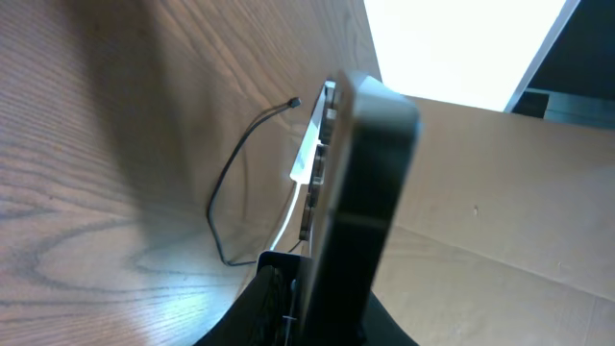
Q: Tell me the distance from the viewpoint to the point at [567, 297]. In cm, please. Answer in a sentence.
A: The camera sees the point at [567, 297] at a depth of 75.7 cm.
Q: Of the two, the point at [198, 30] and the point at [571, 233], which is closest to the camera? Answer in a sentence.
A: The nearer to the camera, of the point at [198, 30] and the point at [571, 233], is the point at [198, 30].
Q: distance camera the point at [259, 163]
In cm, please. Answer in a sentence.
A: The point at [259, 163] lies at roughly 49.3 cm from the camera.
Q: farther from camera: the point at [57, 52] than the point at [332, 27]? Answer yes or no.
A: No.
